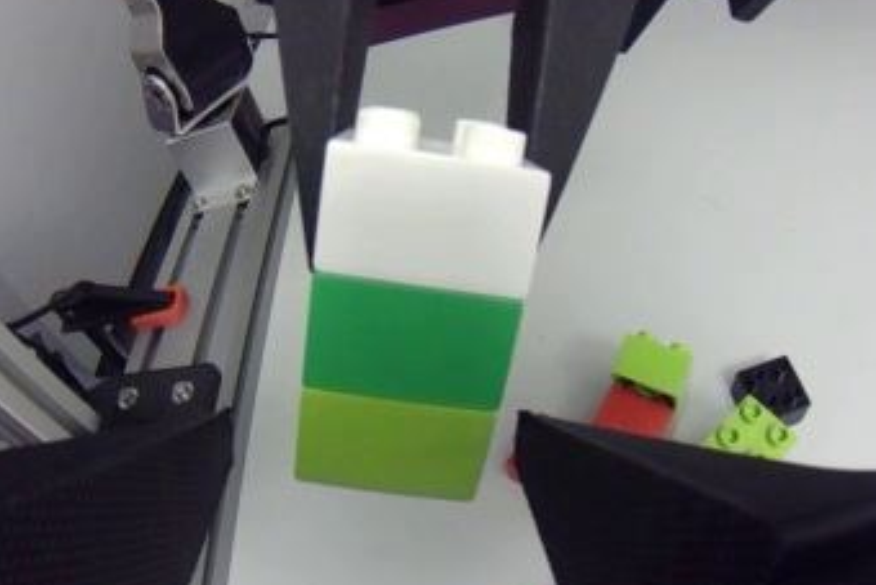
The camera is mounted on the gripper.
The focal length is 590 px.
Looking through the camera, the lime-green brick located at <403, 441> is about 9.1 cm away.
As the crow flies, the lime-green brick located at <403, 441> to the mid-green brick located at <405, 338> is 1.8 cm.
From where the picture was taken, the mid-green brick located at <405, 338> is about 8.6 cm away.
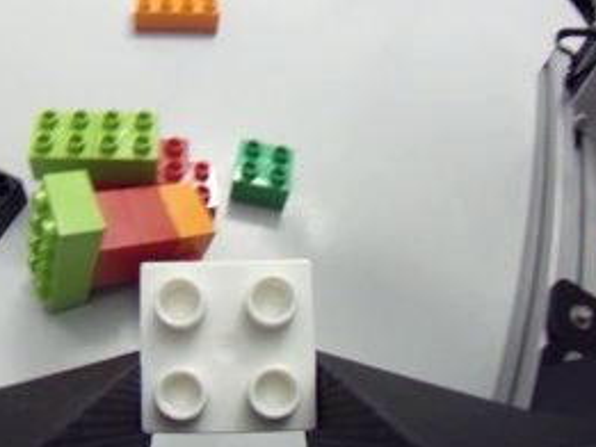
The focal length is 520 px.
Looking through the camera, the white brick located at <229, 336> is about 9.2 cm away.
